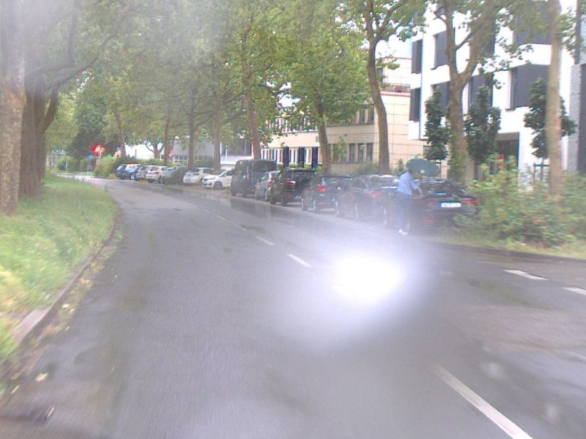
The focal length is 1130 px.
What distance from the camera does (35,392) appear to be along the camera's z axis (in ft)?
25.7

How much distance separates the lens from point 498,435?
6733 millimetres

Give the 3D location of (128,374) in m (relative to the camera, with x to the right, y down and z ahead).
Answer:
(-1.24, 1.12, 8.52)

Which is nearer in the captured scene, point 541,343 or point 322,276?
point 541,343

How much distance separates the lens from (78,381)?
826cm

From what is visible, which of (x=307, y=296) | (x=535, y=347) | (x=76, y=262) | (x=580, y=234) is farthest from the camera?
(x=580, y=234)

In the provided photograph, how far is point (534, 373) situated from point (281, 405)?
2513 millimetres

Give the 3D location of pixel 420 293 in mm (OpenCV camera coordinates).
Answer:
(1634, 901, 14574)

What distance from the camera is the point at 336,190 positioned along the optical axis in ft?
136

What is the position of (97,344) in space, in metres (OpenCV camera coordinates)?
(-1.74, 1.06, 10.00)

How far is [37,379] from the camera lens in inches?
328

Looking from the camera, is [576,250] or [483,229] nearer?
[576,250]

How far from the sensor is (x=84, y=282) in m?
14.8

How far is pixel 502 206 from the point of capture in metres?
23.2

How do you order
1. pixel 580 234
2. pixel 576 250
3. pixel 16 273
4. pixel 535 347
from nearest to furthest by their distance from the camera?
1. pixel 535 347
2. pixel 16 273
3. pixel 576 250
4. pixel 580 234

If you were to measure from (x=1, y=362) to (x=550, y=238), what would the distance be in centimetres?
1634

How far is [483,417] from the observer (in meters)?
7.27

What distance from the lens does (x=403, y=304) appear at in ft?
43.1

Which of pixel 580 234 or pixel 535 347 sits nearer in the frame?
pixel 535 347

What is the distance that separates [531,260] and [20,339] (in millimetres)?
13701

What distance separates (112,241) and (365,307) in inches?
450

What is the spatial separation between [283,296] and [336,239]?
27.7 metres

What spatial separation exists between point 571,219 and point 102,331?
15.0m
